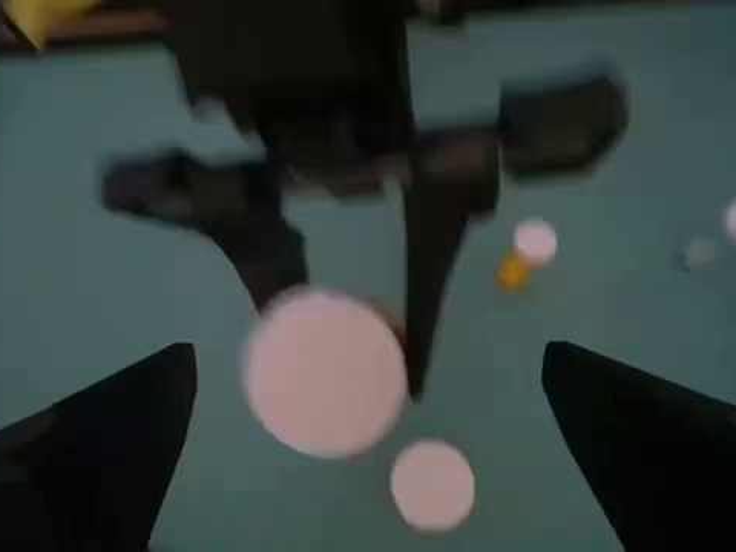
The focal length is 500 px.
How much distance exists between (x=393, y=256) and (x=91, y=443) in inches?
12.92

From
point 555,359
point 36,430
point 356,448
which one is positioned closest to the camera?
point 36,430

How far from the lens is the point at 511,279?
1.215ft

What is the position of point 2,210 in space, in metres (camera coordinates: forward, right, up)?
(0.398, -0.313, 0.056)

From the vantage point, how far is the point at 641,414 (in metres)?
0.082

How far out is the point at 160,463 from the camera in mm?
87

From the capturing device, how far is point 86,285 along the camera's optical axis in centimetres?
37.5

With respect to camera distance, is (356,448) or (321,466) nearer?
(356,448)

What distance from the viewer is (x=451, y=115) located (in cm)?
42.8

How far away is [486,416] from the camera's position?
0.346 meters

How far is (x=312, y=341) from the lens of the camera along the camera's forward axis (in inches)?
5.55

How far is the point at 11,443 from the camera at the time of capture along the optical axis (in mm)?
60

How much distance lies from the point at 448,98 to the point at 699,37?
231 mm

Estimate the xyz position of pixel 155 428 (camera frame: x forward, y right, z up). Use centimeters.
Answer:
(8.5, -3.8, -2.7)

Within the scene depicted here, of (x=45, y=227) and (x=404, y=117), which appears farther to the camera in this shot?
(x=45, y=227)

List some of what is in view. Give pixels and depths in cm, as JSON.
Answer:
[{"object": "white cap", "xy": [325, 373], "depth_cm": 14.0}]

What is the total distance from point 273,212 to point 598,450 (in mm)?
135

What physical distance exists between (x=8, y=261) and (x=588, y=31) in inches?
21.23
